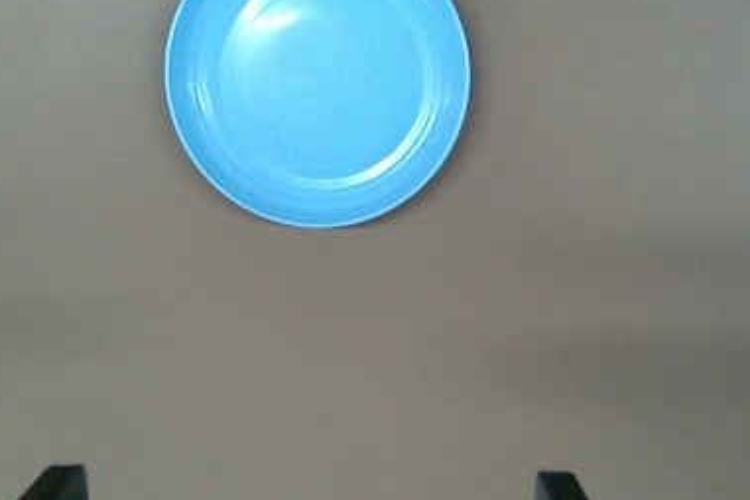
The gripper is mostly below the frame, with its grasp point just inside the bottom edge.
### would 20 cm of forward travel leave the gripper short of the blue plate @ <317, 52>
yes

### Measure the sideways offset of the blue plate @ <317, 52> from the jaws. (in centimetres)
left by 2.0 cm

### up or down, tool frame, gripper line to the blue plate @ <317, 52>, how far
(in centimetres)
up by 12.5 cm

